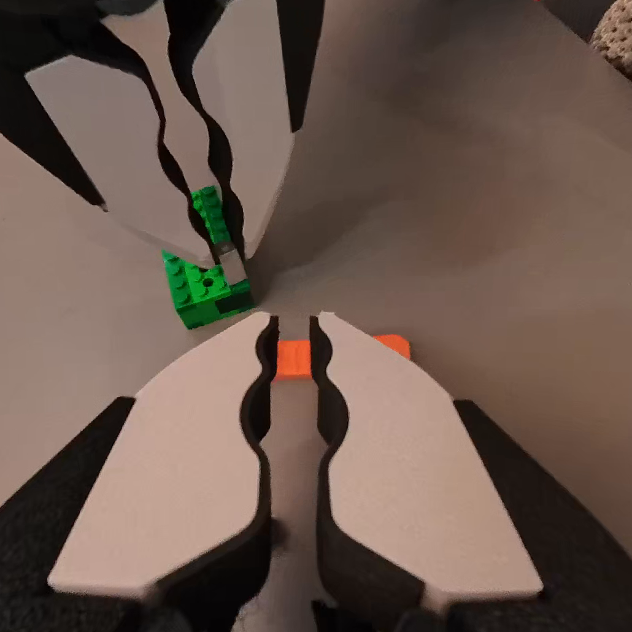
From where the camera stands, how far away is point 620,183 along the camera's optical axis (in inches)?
9.47

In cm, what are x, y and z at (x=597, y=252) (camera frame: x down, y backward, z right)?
(-2.5, -22.0, 11.8)

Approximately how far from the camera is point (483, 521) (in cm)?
7.1

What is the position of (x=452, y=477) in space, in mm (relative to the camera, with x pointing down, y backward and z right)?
(26, -78, 21)

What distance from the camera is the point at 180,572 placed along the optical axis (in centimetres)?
6.1

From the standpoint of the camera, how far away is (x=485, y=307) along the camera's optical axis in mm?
210

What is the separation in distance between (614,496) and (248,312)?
0.152m

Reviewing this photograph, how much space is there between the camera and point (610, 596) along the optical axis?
6.2 cm

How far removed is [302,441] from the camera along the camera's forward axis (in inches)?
7.19

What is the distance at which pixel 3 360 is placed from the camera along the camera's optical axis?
0.700 ft

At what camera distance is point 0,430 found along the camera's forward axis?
0.194 m

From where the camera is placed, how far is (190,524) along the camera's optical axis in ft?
0.223

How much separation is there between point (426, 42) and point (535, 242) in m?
0.165

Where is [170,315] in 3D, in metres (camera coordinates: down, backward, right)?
(0.002, -0.220, -0.066)
